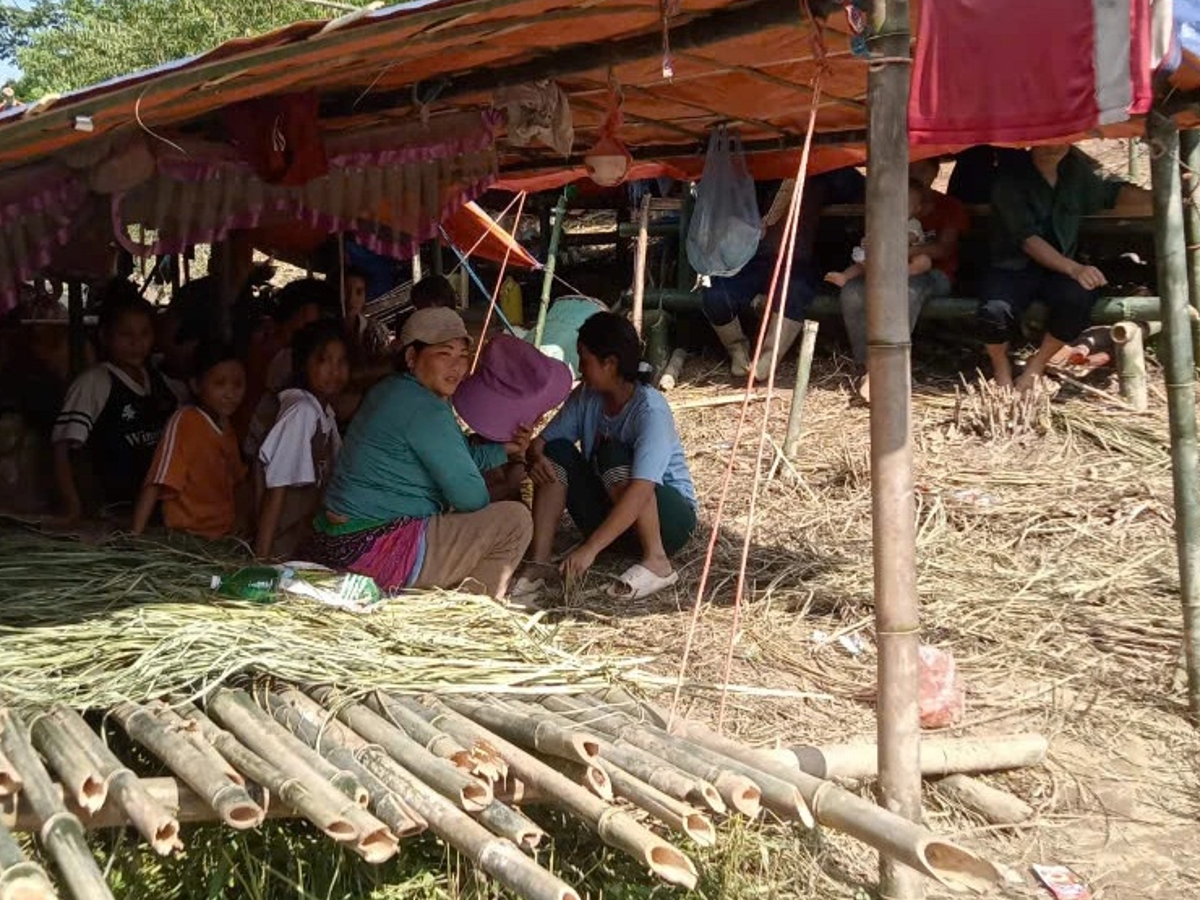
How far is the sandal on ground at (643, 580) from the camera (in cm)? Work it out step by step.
Edge pixels: (608, 593), (675, 570)
Physical size: about 27.2 cm
Size in pixels = sqrt((675 - 608)^2 + (593 - 570)^2) = 71 px
Focal length: about 1270 px
Depth = focal length * physical size / size in pixels = 1270 * 27.2 / 71 = 486.5 cm
